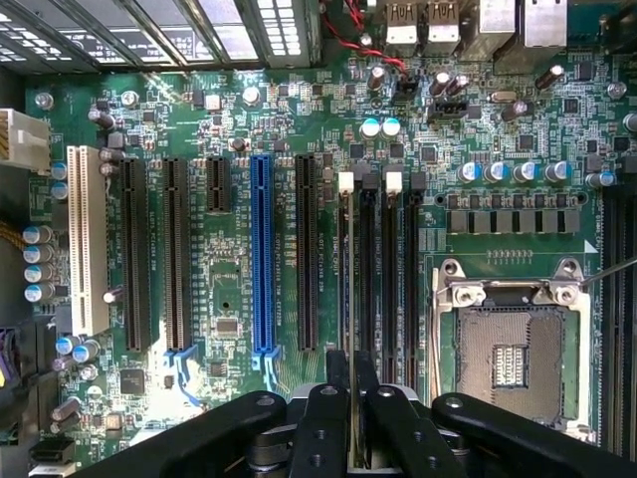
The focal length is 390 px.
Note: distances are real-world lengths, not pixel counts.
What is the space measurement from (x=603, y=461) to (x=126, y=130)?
0.683 ft

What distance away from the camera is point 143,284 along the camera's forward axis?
18.5 centimetres

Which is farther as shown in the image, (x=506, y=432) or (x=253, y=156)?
(x=253, y=156)

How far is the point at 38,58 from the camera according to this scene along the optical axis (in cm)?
17.1

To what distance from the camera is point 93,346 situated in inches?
7.41

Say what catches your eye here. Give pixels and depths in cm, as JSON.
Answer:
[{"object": "empty CPU socket", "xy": [507, 354], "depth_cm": 18.4}, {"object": "ram", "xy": [348, 298], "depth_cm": 18.4}]

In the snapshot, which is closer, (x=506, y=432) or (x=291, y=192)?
(x=506, y=432)

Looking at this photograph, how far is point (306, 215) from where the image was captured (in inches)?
7.07

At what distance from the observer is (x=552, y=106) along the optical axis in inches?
7.14

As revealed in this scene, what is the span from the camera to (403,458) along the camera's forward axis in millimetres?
76

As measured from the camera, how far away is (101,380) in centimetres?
19.2

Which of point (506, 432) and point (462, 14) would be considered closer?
point (506, 432)

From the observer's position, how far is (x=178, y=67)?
0.18 metres

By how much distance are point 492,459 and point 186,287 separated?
14.4 centimetres

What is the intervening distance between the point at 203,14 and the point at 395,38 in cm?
7.9

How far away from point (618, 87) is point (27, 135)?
26.9 cm

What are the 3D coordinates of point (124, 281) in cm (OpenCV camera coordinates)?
(-9.0, 1.8, 18.2)

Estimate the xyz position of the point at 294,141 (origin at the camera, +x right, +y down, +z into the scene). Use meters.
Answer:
(-0.011, -0.048, 0.185)
